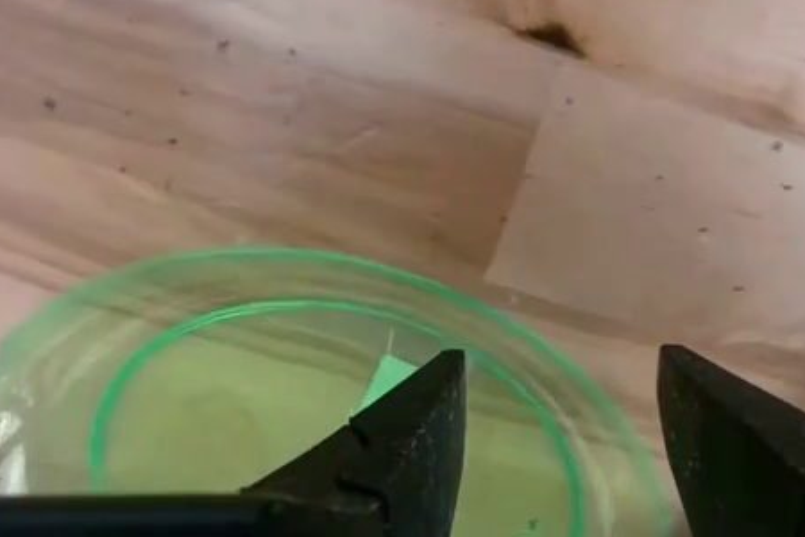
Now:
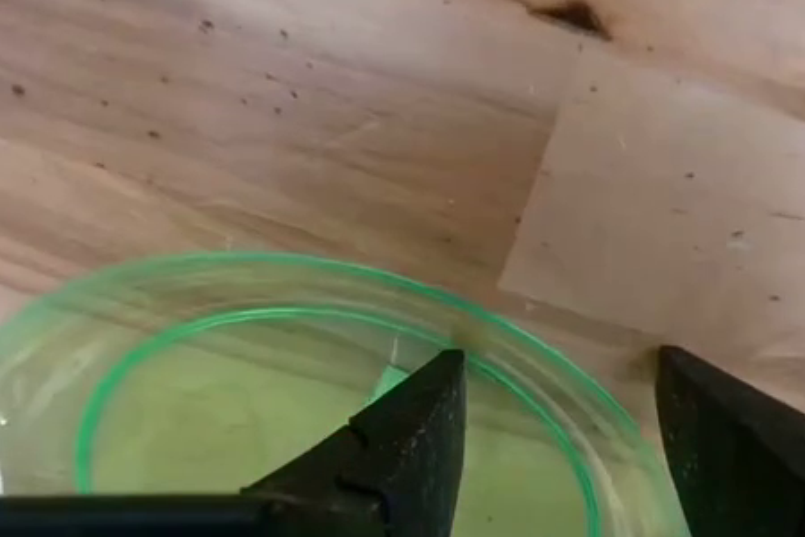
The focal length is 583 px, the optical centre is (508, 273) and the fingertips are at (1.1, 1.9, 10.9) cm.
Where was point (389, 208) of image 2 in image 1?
[387, 209]
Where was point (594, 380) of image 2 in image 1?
[578, 367]
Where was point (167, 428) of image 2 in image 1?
[179, 418]
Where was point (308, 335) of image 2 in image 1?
[312, 327]
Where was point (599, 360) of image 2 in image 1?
[580, 347]
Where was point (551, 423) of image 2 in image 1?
[539, 407]
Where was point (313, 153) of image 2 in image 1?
[319, 158]
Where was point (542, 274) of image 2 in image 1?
[527, 268]
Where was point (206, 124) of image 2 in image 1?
[222, 132]
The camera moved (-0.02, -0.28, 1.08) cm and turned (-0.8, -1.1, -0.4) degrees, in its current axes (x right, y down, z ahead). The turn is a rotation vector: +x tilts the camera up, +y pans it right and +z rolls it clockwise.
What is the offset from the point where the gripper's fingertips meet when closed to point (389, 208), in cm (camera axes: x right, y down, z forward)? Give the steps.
Same point in image 1: (387, 209)
Lens distortion: small
Without the rotation = (387, 209) rotated by (0.8, 1.1, 0.4) degrees = (399, 200)
Shift in x = 399 - 389 = 10 px
Pixels from centre = 399 - 508 = -109 px
Depth = (focal length * move right - pixels from centre * move ahead) / shift = (583 * (-0.02) - (-109) * 1.08) / 10 = (-11.66 - (-117.72)) / 10 = 106.06 / 10 = 10.6 cm
Right of the camera = (x - centre x) * depth / focal length = (389 - 508) * 10.6 / 583 = -2.2 cm
Down from the camera = (y - centre y) * depth / focal length = (208 - 273) * 10.6 / 583 = -1.2 cm
From the fingertips = (right, down, depth) - fingertips = (-2.2, -1.2, 10.6) - (1.1, 1.9, 10.9) = (-3.3, -3.1, -0.3) cm
Is that point where the fingertips would close? no
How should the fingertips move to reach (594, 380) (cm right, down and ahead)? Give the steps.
Same point in image 1: (578, 367)
Lens distortion: small
Without the rotation = (578, 367) rotated by (0.8, 1.1, 0.4) degrees = (589, 359)
Shift in y = 359 - 380 = -21 px
Pixels from centre = 359 - 273 = 86 px
Depth = (focal length * move down - pixels from centre * move ahead) / shift = (583 * (-0.28) - 86 * 1.08) / (-21) = (-163.24 - 92.88) / (-21) = -256.12 / (-21) = 12.2 cm
Right of the camera = (x - centre x) * depth / focal length = (594 - 508) * 12.2 / 583 = 1.8 cm
Down from the camera = (y - centre y) * depth / focal length = (380 - 273) * 12.2 / 583 = 2.2 cm
From the fingertips = (right, down, depth) - fingertips = (1.8, 2.2, 12.2) - (1.1, 1.9, 10.9) = (0.7, 0.3, 1.3) cm
Is that point where the fingertips would close? maybe
